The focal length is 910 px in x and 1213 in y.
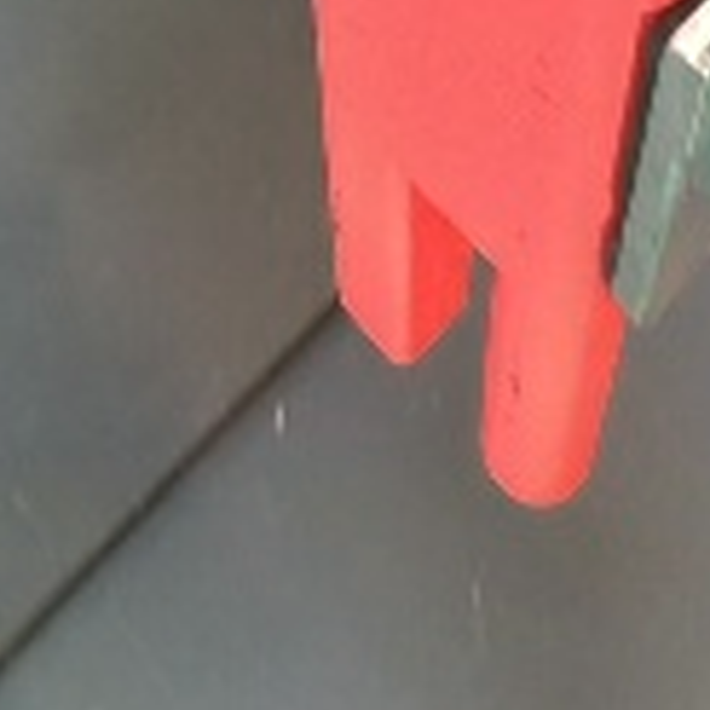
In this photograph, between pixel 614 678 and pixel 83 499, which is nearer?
pixel 614 678

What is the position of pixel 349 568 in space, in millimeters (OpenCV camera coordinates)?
(-1, 49, 282)

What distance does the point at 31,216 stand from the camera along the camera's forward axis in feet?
0.89

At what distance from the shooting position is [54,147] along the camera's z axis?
27.2 centimetres

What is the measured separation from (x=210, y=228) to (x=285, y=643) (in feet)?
0.33

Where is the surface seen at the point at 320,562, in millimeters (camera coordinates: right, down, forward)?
(-10, 48, 284)

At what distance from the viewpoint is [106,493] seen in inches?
11.23

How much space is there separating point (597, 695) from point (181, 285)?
6.14 inches

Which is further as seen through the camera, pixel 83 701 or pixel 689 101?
pixel 83 701

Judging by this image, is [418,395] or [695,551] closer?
[695,551]

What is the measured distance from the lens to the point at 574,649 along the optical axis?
26.2cm

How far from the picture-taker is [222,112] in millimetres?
293

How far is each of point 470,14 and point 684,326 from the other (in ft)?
0.66

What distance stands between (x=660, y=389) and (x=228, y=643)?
150mm

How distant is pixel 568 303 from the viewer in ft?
0.47

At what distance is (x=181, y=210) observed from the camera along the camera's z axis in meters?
0.29

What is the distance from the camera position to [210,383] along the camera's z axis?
0.975 ft

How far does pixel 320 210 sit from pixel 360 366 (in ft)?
0.14

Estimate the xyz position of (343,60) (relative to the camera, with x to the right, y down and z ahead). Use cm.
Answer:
(-0.2, -3.9, 15.8)

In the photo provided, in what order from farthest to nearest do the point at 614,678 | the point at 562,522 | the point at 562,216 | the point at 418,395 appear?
the point at 418,395 → the point at 562,522 → the point at 614,678 → the point at 562,216

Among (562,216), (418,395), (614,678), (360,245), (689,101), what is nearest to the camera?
(689,101)

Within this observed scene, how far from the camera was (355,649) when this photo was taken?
27.1cm

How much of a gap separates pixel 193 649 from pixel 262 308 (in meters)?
0.08
